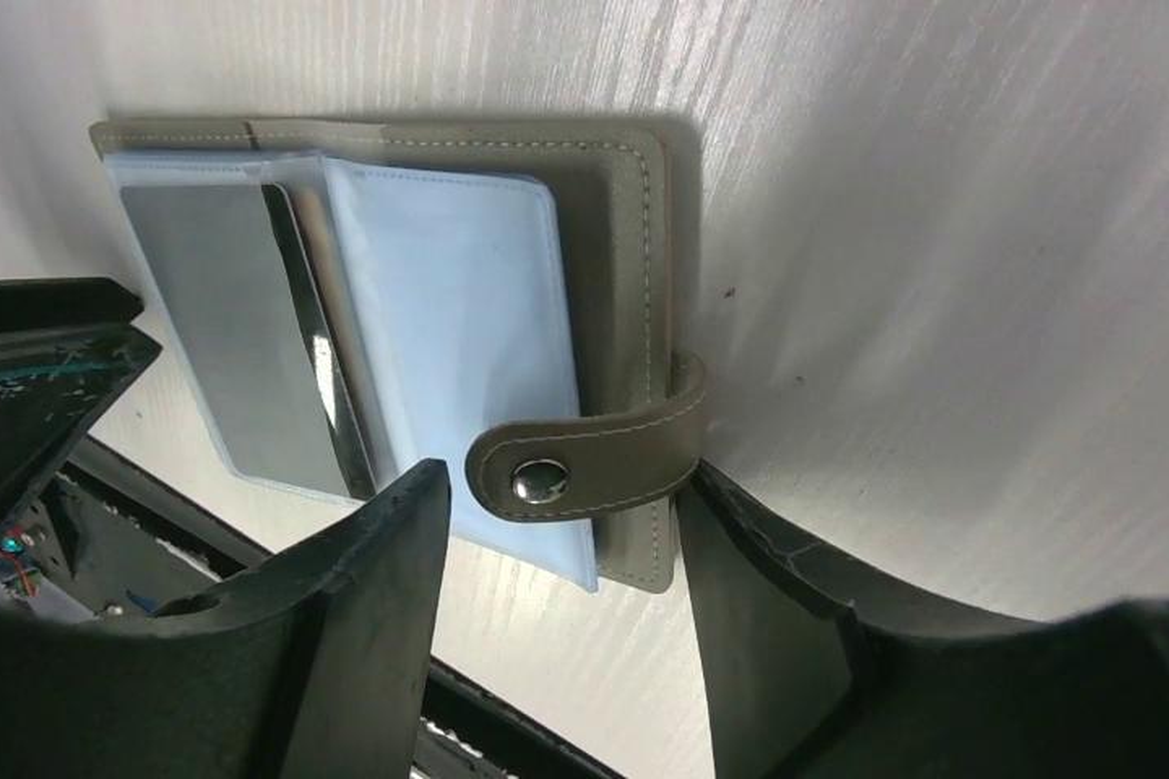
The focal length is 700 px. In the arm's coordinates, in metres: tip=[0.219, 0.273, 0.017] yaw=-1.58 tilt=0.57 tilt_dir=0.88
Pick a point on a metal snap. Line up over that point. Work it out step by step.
Metal snap: at (541, 474)
Where the gripper would land: (589, 438)
Offset right in the image ≈ 0.010 m, after correcting for the viewing angle (in raw pixels, the point is left of the landing spot)
Offset up in the image ≈ 0.021 m, after correcting for the viewing angle (in raw pixels, the point is below the landing spot)
Image right, in the arm's axes = (cos(yaw), sin(yaw)) = (cos(-1.58), sin(-1.58)) = (-0.009, -1.000)
Image up, in the arm's axes = (-sin(yaw), cos(yaw)) = (1.000, -0.009)
Move = offset right · image right + offset up · image up = 0.010 · (-0.009, -1.000) + 0.021 · (1.000, -0.009) = (0.021, -0.010) m
Target = tip + move = (0.219, 0.273) + (0.021, -0.010) = (0.240, 0.263) m
Length of the move = √(0.021² + (-0.010)²) = 0.023 m
Lined up before the move (within 0.02 m)? 0.023 ≥ 0.02, so no
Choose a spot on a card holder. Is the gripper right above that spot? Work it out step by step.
Card holder: at (614, 458)
Where the gripper would land: (589, 438)
Offset right in the image ≈ 0.019 m
Offset up in the image ≈ 0.022 m, after correcting for the viewing angle (in raw pixels, the point is below the landing spot)
Image right, in the arm's axes = (cos(yaw), sin(yaw)) = (cos(-1.58), sin(-1.58)) = (-0.009, -1.000)
Image up, in the arm's axes = (-sin(yaw), cos(yaw)) = (1.000, -0.009)
Move = offset right · image right + offset up · image up = 0.019 · (-0.009, -1.000) + 0.022 · (1.000, -0.009) = (0.022, -0.019) m
Target = tip + move = (0.219, 0.273) + (0.022, -0.019) = (0.241, 0.254) m
Length of the move = √(0.022² + (-0.019)²) = 0.029 m
Lined up (within 0.02 m)? 0.029 ≥ 0.02, so no
